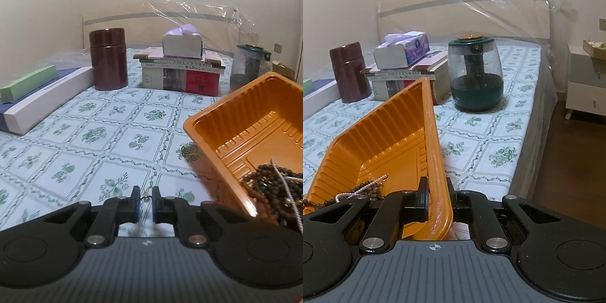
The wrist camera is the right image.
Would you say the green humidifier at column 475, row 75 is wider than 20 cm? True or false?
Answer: False
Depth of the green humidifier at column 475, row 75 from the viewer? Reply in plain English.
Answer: The distance from the camera to the green humidifier at column 475, row 75 comes out to 42.5 cm.
